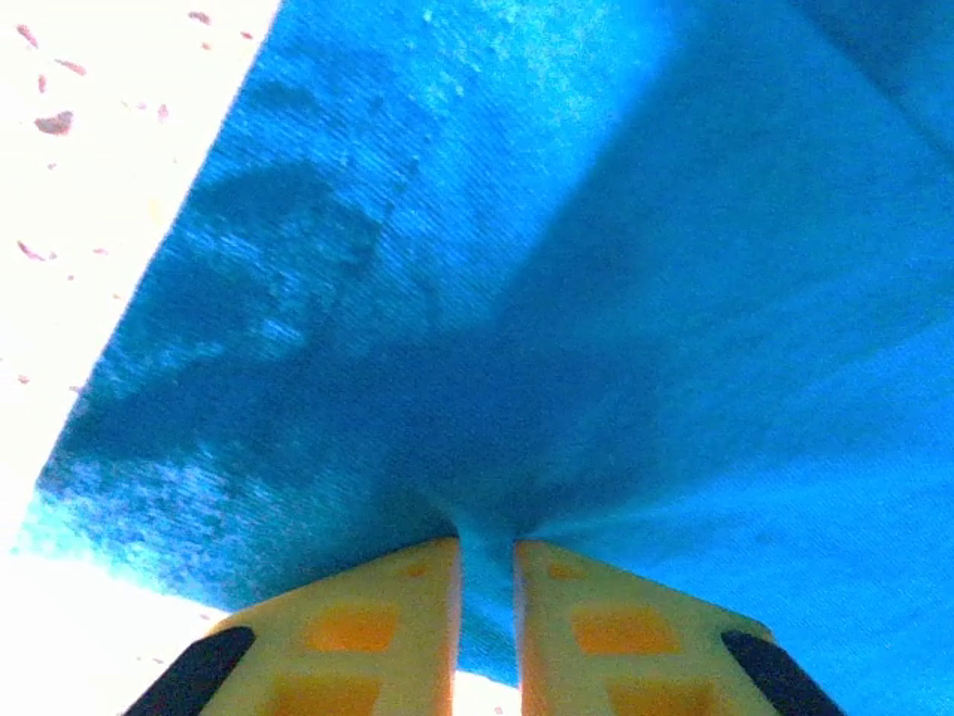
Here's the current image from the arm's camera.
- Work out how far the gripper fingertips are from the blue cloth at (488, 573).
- 3 mm
